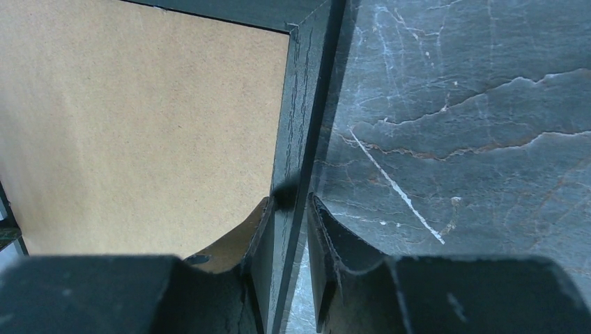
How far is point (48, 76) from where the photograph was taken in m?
0.22

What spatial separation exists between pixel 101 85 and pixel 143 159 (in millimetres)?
54

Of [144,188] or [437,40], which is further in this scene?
[144,188]

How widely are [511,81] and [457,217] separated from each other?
0.06 metres

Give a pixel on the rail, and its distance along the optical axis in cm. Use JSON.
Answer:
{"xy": [300, 104], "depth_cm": 13.5}

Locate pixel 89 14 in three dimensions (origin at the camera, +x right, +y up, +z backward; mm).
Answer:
(-120, 91, -176)

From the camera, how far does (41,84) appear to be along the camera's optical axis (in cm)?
22.3

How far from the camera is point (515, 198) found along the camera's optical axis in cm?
11.8

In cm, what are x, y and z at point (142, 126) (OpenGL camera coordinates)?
(-9.6, 2.6, -18.9)

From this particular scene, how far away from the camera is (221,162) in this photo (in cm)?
16.8

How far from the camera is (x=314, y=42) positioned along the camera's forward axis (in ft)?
0.40

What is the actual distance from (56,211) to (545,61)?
380 mm

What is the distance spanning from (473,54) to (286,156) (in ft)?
0.28

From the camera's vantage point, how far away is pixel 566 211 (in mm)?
112

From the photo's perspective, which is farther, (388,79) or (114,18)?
(114,18)

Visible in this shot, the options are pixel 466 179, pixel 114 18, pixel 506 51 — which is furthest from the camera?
pixel 114 18

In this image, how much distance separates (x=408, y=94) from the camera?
0.392 ft

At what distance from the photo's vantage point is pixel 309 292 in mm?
188
